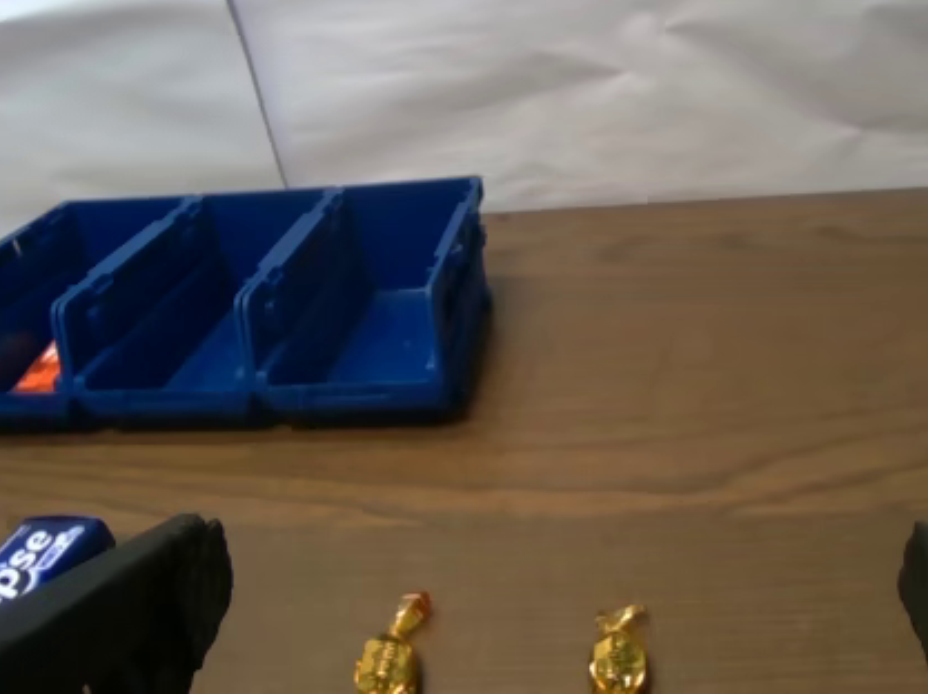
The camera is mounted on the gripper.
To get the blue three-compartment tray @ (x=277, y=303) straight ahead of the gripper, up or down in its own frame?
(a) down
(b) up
a
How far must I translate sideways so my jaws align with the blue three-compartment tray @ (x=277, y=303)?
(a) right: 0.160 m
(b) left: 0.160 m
b
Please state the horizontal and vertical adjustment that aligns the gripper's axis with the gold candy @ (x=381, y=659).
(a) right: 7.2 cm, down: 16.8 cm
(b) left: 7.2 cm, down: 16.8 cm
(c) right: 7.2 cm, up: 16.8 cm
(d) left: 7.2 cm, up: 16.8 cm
b
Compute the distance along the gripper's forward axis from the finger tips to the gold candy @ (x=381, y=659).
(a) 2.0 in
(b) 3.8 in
b
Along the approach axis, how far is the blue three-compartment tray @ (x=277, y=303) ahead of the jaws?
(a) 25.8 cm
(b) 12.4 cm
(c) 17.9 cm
a
